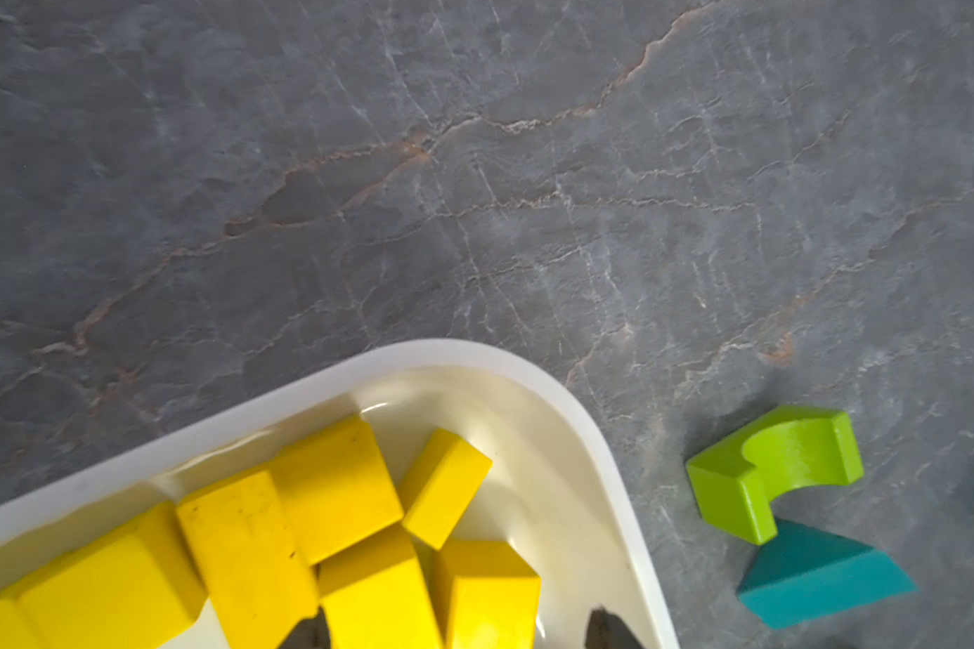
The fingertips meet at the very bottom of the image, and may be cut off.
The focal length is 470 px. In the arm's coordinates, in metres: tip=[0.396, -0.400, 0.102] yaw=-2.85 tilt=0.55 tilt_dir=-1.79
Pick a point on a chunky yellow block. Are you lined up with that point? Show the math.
Chunky yellow block: at (375, 595)
Spot straight below the gripper: (403, 558)
Offset right in the image ≈ -0.008 m
Offset up in the image ≈ -0.010 m
Image right, in the arm's axes = (cos(yaw), sin(yaw)) = (cos(-2.85), sin(-2.85)) = (-0.958, -0.287)
Image up, in the arm's axes = (-sin(yaw), cos(yaw)) = (0.287, -0.958)
Move = offset right × image right + offset up × image up = -0.008 × (-0.958, -0.287) + (-0.010) × (0.287, -0.958) = (0.005, 0.012) m
Target = tip + move = (0.396, -0.400) + (0.005, 0.012) = (0.401, -0.388) m
Length of the move = √(0.005² + 0.012²) = 0.013 m
Lined up (within 0.02 m)? 0.013 < 0.02, so yes
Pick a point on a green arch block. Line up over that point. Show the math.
Green arch block: at (788, 451)
Spot straight below the gripper: (403, 558)
Offset right in the image ≈ 0.167 m
Offset up in the image ≈ 0.020 m
Image right, in the arm's axes = (cos(yaw), sin(yaw)) = (cos(-2.85), sin(-2.85)) = (-0.958, -0.287)
Image up, in the arm's axes = (-sin(yaw), cos(yaw)) = (0.287, -0.958)
Move = offset right × image right + offset up × image up = 0.167 × (-0.958, -0.287) + 0.020 × (0.287, -0.958) = (-0.154, -0.067) m
Target = tip + move = (0.396, -0.400) + (-0.154, -0.067) = (0.242, -0.467) m
Length of the move = √((-0.154)² + (-0.067)²) = 0.168 m
Lined up already (within 0.02 m)? 0.168 ≥ 0.02, so no
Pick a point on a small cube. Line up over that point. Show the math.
Small cube: at (440, 484)
Spot straight below the gripper: (403, 558)
Offset right in the image ≈ 0.011 m
Offset up in the image ≈ 0.020 m
Image right, in the arm's axes = (cos(yaw), sin(yaw)) = (cos(-2.85), sin(-2.85)) = (-0.958, -0.287)
Image up, in the arm's axes = (-sin(yaw), cos(yaw)) = (0.287, -0.958)
Move = offset right × image right + offset up × image up = 0.011 × (-0.958, -0.287) + 0.020 × (0.287, -0.958) = (-0.005, -0.022) m
Target = tip + move = (0.396, -0.400) + (-0.005, -0.022) = (0.391, -0.422) m
Length of the move = √((-0.005)² + (-0.022)²) = 0.023 m
Lined up already (within 0.02 m)? 0.023 ≥ 0.02, so no
